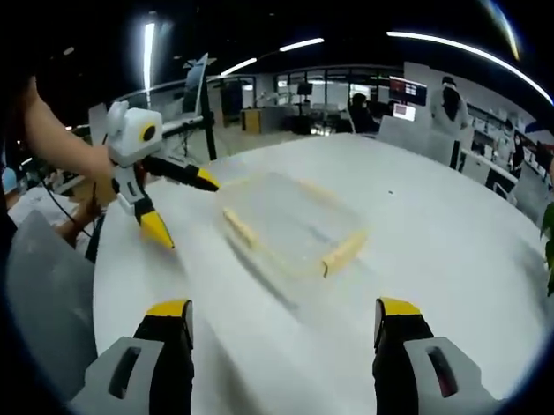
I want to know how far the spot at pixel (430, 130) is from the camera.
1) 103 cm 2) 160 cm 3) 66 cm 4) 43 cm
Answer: 3)
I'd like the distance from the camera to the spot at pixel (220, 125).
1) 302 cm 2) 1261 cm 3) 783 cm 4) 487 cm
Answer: 4)
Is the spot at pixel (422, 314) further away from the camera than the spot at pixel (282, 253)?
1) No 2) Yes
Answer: 1)
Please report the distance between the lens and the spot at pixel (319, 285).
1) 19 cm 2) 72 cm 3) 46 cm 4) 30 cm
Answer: 1)
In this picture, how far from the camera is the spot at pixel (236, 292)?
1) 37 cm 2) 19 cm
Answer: 2)
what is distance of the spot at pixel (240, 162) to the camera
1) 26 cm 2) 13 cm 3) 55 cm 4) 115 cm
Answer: 3)
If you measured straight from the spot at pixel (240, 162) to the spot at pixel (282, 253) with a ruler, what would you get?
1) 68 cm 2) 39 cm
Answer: 2)
